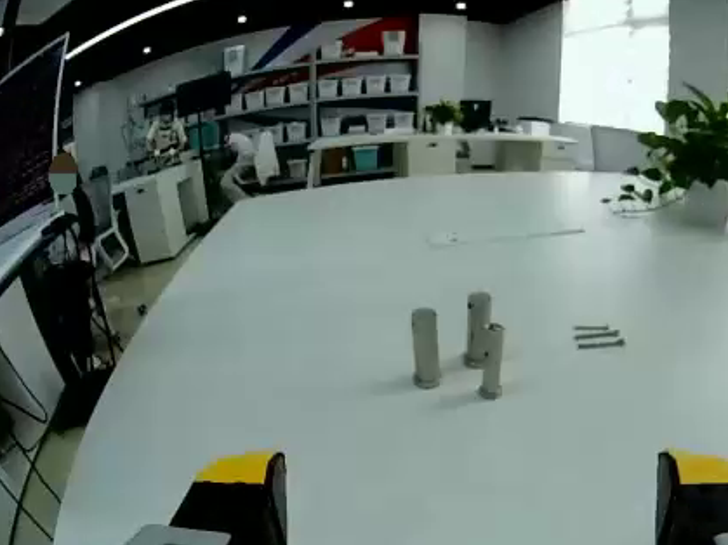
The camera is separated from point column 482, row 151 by 14 feet.
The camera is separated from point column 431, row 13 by 15 feet.
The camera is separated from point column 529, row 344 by 1 foot.
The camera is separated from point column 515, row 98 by 16 feet.
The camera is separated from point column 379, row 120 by 16 feet.
